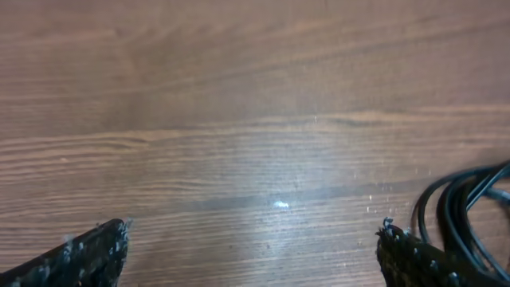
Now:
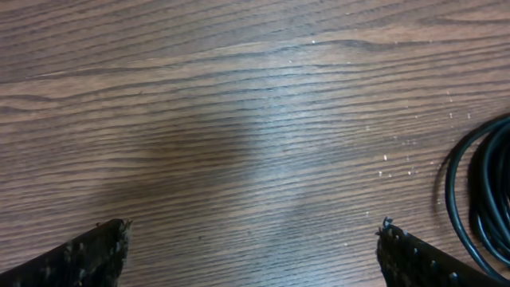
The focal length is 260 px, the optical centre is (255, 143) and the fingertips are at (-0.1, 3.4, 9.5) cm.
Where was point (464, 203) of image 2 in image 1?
[437, 239]
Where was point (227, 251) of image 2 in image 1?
[250, 260]
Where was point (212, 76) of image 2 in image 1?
[249, 134]
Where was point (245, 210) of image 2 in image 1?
[266, 227]
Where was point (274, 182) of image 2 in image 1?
[288, 209]
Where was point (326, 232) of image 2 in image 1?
[328, 252]
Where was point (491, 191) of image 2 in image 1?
[453, 226]
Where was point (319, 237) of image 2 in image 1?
[322, 256]
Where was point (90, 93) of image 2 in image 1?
[170, 139]
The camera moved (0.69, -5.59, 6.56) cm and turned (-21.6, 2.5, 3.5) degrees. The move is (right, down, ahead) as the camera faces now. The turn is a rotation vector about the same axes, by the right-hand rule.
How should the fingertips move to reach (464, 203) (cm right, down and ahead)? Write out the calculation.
In image 1: (437, 239)
Lens distortion: small
With the camera's turn undone = (437, 239) rotated by (21.6, -2.5, -3.5) degrees = (414, 126)
Parallax in y = 126 - 203 = -77 px
Pixels from centre = 126 - 143 = -17 px
Depth = (focal length * move down - pixels from centre * move ahead) / parallax = (260 * (-5.59) - (-17) * 6.56) / (-77) = (-1453.4 - (-111.52)) / (-77) = -1341.88 / (-77) = 17.4 cm
Right of the camera ~ 14.2 cm
Down from the camera ~ 4.1 cm
Offset = (right, down, depth) - fingertips = (14.2, 4.1, 17.4) - (-0.1, 3.4, 9.5) = (14.3, 0.7, 7.9) cm
Between the fingers? no
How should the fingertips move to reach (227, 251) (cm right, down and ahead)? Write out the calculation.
In image 1: (250, 260)
Lens distortion: small
With the camera's turn undone = (250, 260) rotated by (21.6, -2.5, -3.5) degrees = (243, 155)
Parallax in y = 155 - 251 = -96 px
Pixels from centre = 155 - 143 = 12 px
Depth = (focal length * move down - pixels from centre * move ahead) / parallax = (260 * (-5.59) - 12 * 6.56) / (-96) = (-1453.4 - 78.72) / (-96) = -1532.12 / (-96) = 16.0 cm
Right of the camera = (x - centre x) * depth / focal length = (227 - 255) * 16.0 / 260 = -1.7 cm
Down from the camera = (y - centre y) * depth / focal length = (251 - 143) * 16.0 / 260 = 6.6 cm
Offset = (right, down, depth) - fingertips = (-1.7, 6.6, 16.0) - (-0.1, 3.4, 9.5) = (-1.6, 3.2, 6.5) cm
Between the fingers? no
